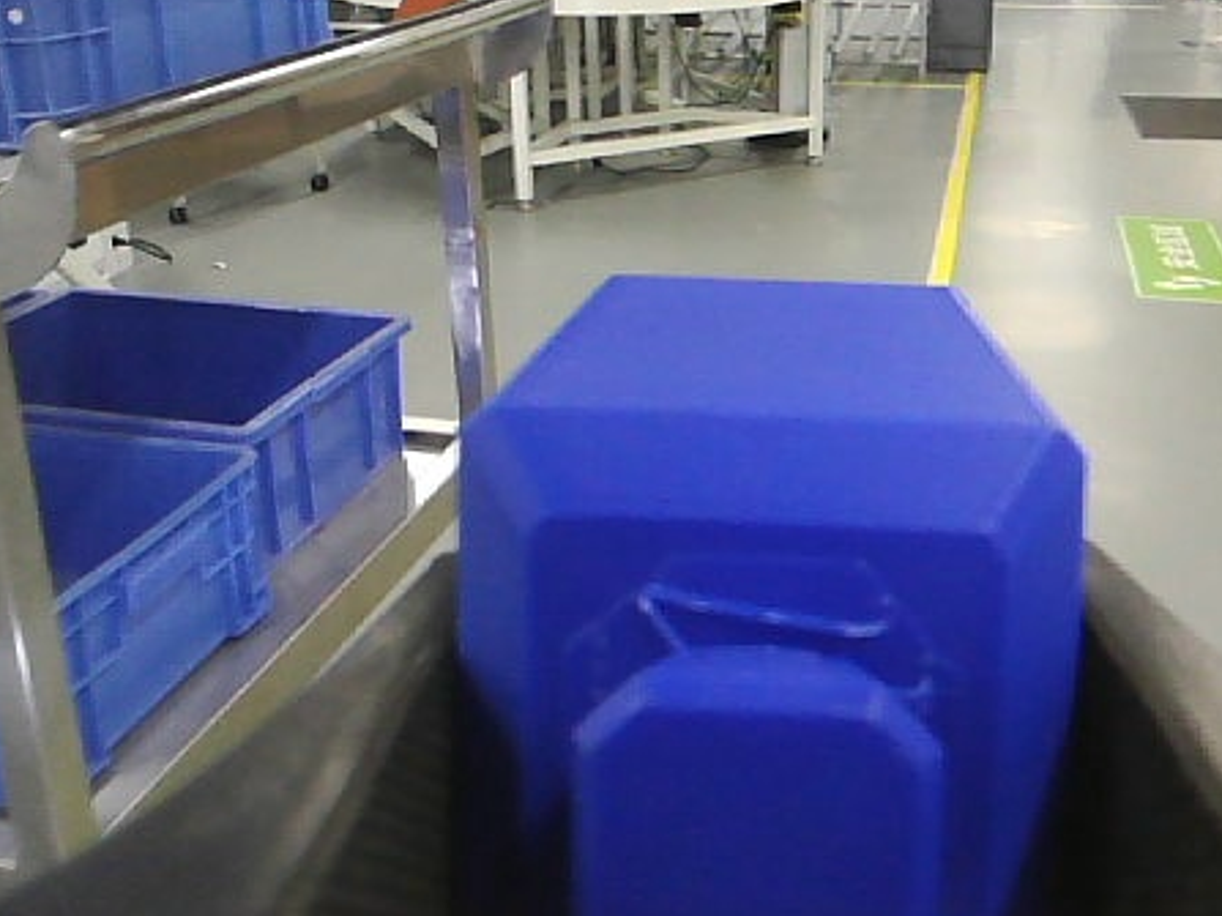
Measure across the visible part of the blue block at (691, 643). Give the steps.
Real span ≈ 4.4 cm
Edges: (460, 637), (1075, 653)
Apparent span = √((1075 - 460)² + (653 - 637)²) = 615 px
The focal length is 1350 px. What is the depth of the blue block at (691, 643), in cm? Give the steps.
Distance = focal length · real span / apparent span = 1350 · 4.4 / 615 = 9.7 cm
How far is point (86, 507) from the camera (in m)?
1.367
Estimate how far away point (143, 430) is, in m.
1.316
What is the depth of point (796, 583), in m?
0.088
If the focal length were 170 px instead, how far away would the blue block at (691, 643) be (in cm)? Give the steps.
Distance = focal length · real span / apparent span = 170 · 4.4 / 615 = 1.2 cm
